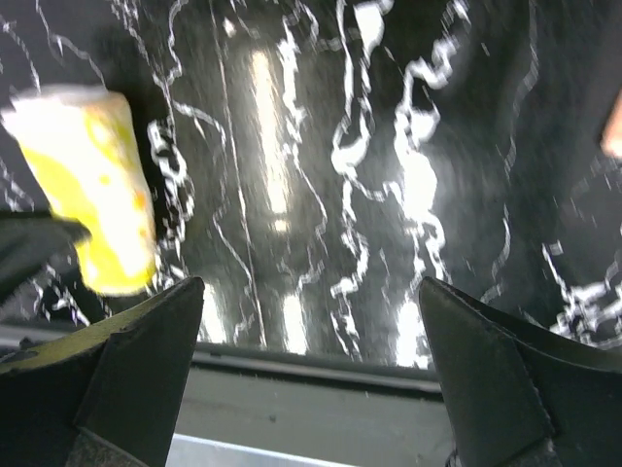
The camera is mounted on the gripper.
Which would the camera see as farther away: the surface at column 554, row 224 or the surface at column 371, row 264?
Options: the surface at column 371, row 264 | the surface at column 554, row 224
the surface at column 371, row 264
Estimate the real-world distance between the surface at column 371, row 264 and the surface at column 178, row 381.
Options: 25.9 centimeters | 12.5 centimeters | 17.9 centimeters
17.9 centimeters
Is the surface at column 245, row 278 or the surface at column 171, row 151 the nearer one?
Options: the surface at column 245, row 278 | the surface at column 171, row 151
the surface at column 171, row 151
How far is the surface at column 171, row 151 to the surface at column 547, row 344?
Options: 53.5 centimeters | 11.9 centimeters | 25.2 centimeters
25.2 centimeters
